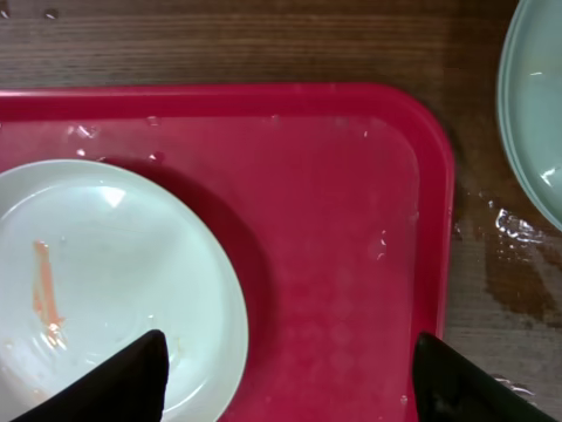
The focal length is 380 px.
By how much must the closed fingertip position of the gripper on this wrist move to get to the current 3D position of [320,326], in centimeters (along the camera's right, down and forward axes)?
(2.1, 3.4, 12.9)

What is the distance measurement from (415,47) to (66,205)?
0.693 feet

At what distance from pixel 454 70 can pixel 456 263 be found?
4.16 inches

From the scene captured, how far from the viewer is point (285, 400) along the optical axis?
234 millimetres

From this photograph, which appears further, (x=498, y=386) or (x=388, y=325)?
(x=388, y=325)

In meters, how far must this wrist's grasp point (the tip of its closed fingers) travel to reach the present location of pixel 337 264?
0.127

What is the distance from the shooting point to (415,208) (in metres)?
0.210

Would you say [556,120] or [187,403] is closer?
[556,120]

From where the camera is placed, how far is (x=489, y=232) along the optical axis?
211 millimetres

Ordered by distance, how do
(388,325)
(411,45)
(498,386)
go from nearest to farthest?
1. (498,386)
2. (411,45)
3. (388,325)

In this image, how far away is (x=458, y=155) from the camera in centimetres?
20.5

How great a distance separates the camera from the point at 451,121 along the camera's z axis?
202mm

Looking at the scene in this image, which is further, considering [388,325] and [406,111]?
[388,325]

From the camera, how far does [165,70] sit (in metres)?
0.208

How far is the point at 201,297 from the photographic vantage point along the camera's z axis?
223 millimetres

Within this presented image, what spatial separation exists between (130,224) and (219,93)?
0.296ft

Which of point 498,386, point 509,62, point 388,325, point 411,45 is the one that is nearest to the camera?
point 498,386

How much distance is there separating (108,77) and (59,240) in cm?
9.8

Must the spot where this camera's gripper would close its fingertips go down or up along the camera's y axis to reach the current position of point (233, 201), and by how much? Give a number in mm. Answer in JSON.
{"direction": "up", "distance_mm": 40}

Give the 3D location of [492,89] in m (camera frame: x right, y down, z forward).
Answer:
(0.113, -0.065, 0.198)

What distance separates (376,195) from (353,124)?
4.1cm

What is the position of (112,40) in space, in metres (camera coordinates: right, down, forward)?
(-0.091, -0.093, 0.207)

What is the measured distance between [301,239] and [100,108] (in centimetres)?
13.1

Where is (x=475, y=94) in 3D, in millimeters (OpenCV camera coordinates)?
(104, -62, 199)

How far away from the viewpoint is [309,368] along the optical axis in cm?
22.9

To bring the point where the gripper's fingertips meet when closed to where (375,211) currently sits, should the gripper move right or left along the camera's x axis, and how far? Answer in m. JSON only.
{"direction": "right", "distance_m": 0.051}

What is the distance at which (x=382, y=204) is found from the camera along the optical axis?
0.690ft
